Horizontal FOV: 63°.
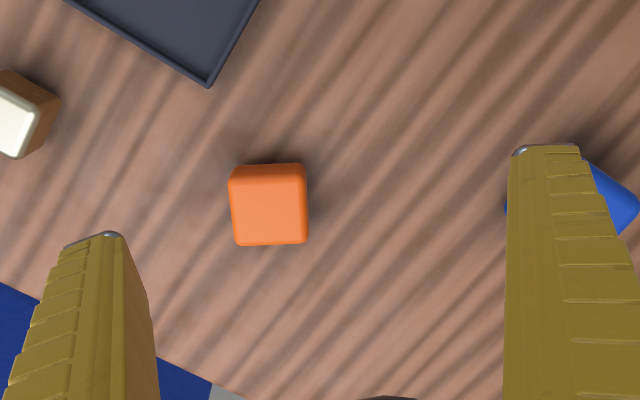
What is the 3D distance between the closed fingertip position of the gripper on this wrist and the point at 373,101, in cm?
18.6

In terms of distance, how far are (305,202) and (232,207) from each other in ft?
0.15

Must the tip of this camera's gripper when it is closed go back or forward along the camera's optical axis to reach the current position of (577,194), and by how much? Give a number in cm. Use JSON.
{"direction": "back", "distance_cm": 4.9}

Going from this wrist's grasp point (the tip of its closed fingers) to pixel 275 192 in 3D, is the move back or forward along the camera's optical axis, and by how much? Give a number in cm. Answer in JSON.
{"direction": "forward", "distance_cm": 15.9}

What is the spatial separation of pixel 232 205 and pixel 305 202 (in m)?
0.05

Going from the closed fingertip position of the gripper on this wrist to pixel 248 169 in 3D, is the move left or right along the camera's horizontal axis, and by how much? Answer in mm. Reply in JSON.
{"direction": "left", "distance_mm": 46}

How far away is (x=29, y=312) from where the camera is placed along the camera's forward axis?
1.02 metres

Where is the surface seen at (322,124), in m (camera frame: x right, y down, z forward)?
(0.002, -0.050, 0.342)

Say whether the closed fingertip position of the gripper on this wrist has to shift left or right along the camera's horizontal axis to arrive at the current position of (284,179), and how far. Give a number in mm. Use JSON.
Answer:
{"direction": "left", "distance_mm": 22}

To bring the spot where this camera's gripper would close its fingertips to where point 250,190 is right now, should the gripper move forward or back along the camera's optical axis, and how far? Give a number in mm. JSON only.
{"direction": "forward", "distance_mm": 158}

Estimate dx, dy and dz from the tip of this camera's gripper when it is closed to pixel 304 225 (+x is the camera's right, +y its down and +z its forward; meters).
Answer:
(-0.010, 0.008, 0.169)

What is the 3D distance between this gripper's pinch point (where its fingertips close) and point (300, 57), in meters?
0.18

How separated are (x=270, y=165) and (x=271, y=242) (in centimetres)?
5.1

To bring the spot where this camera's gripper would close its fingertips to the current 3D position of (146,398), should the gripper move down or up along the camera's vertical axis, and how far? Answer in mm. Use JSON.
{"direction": "down", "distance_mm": 33}

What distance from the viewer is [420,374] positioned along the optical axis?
1.386 ft

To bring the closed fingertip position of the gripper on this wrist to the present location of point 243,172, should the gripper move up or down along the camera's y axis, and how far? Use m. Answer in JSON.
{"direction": "up", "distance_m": 0.026}

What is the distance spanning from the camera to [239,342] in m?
0.41

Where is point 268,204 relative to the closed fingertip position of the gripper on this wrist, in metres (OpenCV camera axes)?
(-0.033, -0.006, 0.162)

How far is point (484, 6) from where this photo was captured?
1.035ft

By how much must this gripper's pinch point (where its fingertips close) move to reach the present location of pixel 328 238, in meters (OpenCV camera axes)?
(0.006, 0.019, 0.205)
